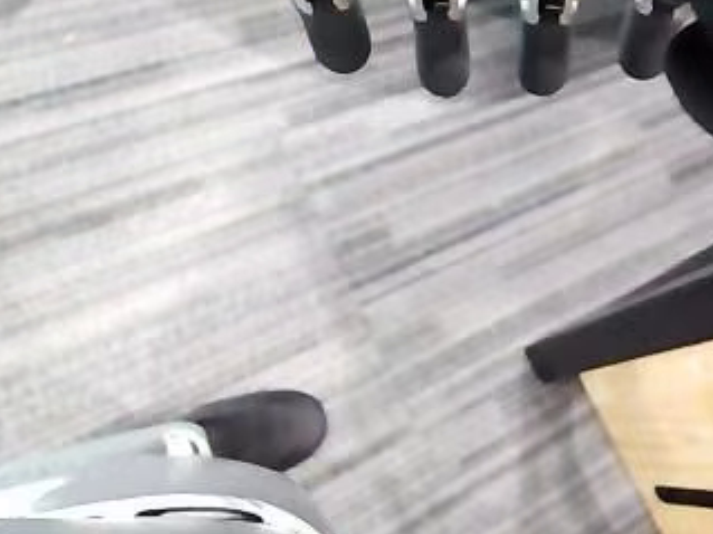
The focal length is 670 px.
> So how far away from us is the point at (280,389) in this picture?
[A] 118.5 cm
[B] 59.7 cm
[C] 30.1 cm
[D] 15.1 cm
B
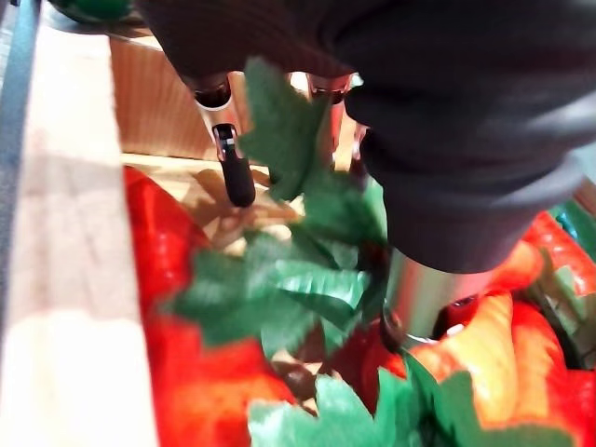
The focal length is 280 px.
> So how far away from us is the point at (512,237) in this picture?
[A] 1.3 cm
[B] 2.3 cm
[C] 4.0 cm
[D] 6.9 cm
D
